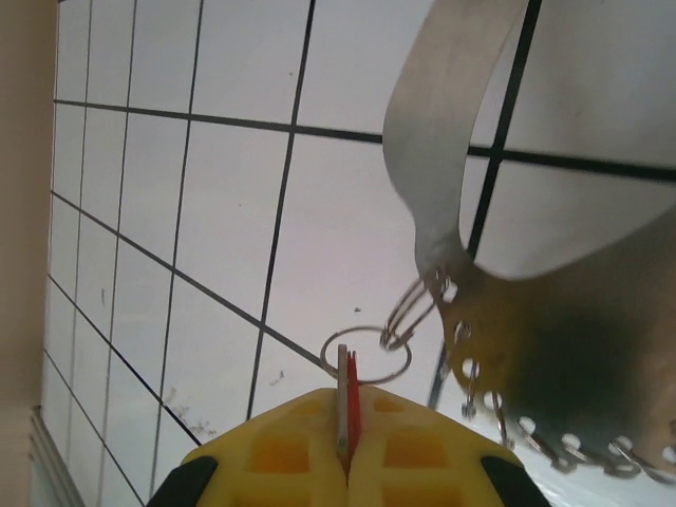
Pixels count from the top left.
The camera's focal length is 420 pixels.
**Where in the image can you see any white tiles?**
[212, 211]

**Work out how far point [315, 57] is from the camera's viewpoint. Give it in centimeters.**
18.5 cm

